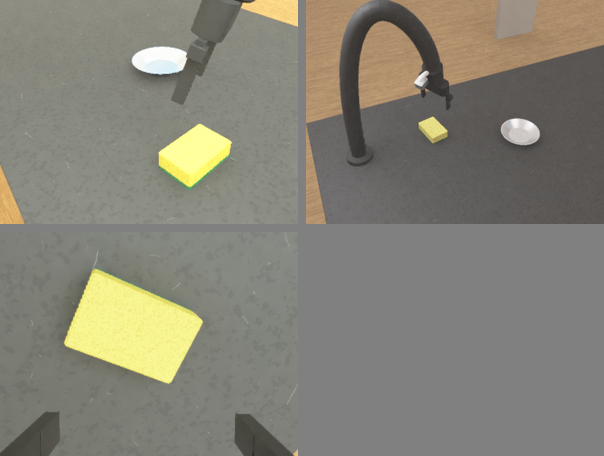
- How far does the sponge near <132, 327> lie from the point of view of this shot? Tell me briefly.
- 25.2 cm, roughly.
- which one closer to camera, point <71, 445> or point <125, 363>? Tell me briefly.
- Pretty sure it's point <125, 363>.
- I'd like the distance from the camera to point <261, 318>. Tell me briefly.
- Somewhere near 30.4 cm.
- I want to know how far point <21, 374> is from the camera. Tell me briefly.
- Maybe 28.9 cm.
